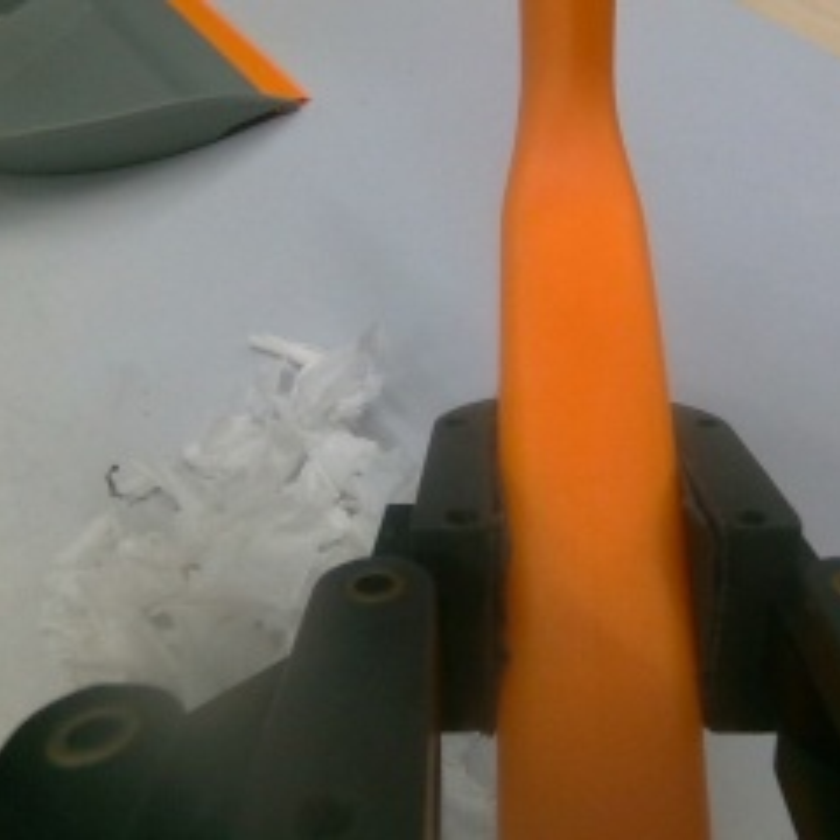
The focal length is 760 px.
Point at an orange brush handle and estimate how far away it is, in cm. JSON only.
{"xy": [600, 712], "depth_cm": 7.7}
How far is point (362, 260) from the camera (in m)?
0.259
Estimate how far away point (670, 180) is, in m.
0.270
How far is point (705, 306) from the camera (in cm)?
23.9
